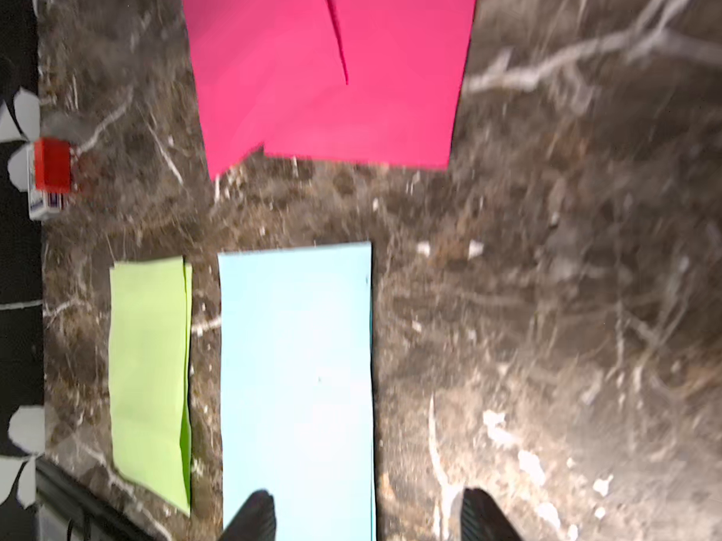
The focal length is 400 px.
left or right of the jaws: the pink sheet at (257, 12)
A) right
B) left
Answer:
B) left
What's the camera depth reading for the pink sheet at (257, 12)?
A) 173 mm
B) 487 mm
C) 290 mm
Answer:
C) 290 mm
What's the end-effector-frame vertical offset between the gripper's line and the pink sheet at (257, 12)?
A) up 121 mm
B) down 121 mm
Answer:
A) up 121 mm
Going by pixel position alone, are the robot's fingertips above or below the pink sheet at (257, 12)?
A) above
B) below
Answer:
B) below
